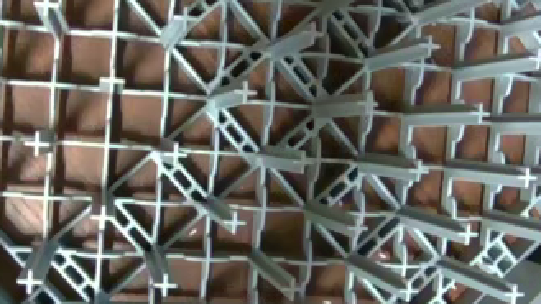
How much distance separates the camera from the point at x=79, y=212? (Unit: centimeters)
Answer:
36.4 cm
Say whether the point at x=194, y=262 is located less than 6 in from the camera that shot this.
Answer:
no
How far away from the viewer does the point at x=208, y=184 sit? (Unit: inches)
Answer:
15.3 in
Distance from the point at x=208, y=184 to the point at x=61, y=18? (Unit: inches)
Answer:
6.0 in
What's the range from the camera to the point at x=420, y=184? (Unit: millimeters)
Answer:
440 mm
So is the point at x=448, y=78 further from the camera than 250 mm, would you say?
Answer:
yes
